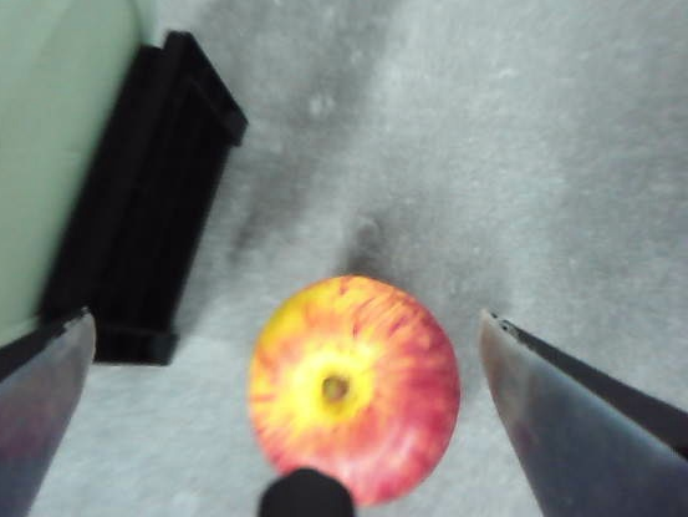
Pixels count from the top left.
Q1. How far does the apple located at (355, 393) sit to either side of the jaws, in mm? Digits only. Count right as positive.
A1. 17

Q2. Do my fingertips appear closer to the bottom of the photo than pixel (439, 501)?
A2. no

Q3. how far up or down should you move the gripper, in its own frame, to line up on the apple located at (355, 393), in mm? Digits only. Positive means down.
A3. 40

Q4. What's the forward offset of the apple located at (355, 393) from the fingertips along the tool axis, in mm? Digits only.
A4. 25

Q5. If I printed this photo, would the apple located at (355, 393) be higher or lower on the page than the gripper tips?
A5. lower

